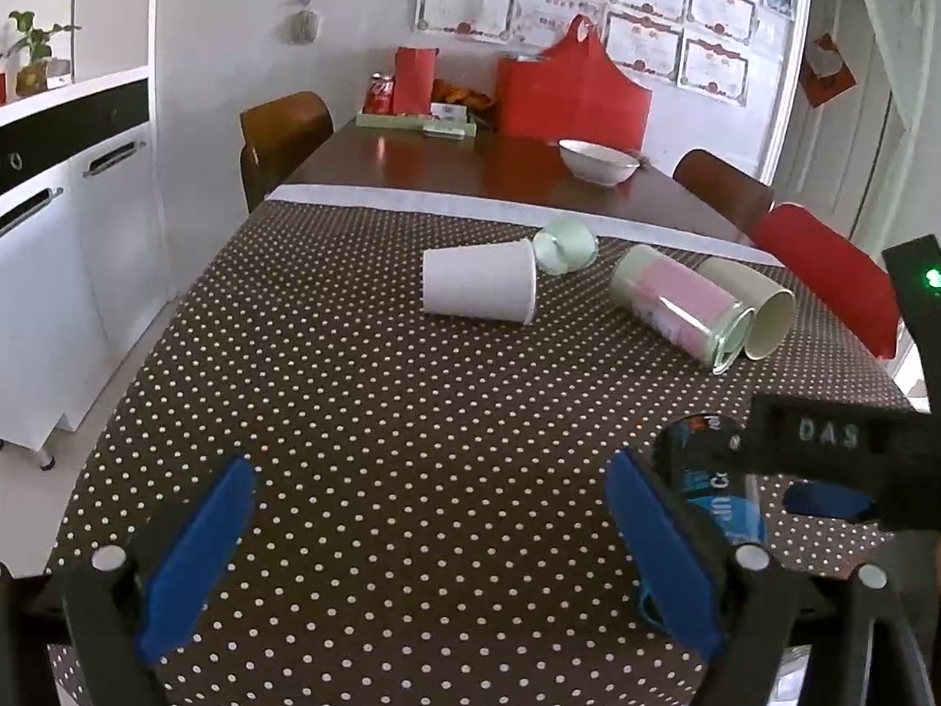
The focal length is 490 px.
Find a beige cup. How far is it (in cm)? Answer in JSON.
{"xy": [774, 305], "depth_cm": 40.3}
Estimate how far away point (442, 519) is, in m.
0.25
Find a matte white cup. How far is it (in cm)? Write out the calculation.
Pixel: (490, 280)
Opposite edges: (422, 281), (535, 281)
Size in pixels = 535 - 422 = 113 px
Actual size ≈ 8.9 cm
Distance from the camera = focal length × actual size / size in pixels = 490 × 8.9 / 113 = 38.6 cm
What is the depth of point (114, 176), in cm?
115.8
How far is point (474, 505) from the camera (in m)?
0.26
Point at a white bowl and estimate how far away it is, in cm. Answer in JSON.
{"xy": [595, 163], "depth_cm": 84.6}
